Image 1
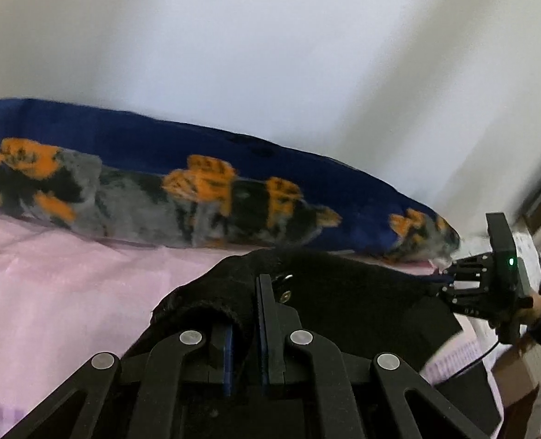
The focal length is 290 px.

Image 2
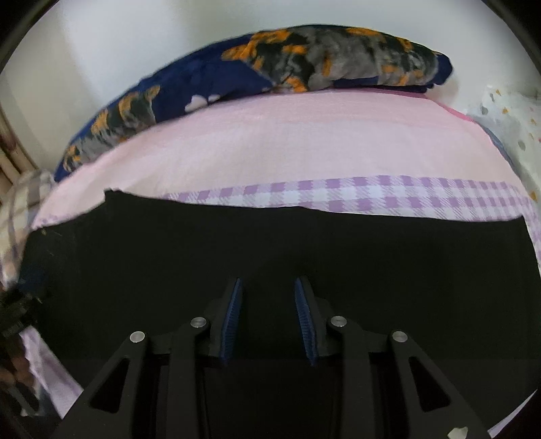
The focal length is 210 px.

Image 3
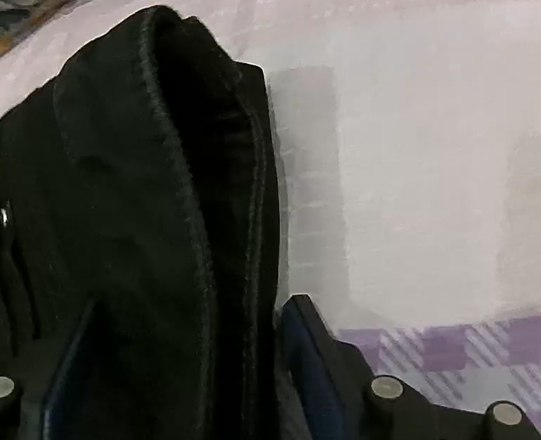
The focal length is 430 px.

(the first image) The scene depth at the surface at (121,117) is 24.4 centimetres.
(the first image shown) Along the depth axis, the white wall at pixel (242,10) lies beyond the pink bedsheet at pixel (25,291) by 11.6 centimetres.
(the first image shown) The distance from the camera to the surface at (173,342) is 7.3 centimetres.
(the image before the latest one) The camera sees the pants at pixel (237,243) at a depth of 15.3 centimetres.
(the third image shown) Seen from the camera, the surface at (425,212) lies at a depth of 12.7 centimetres.
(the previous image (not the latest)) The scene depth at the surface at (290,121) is 25.8 centimetres.
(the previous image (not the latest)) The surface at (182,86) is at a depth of 29.1 centimetres.
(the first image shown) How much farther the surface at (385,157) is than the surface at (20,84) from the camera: 30.7 centimetres.
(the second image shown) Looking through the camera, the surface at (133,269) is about 15.8 centimetres away.
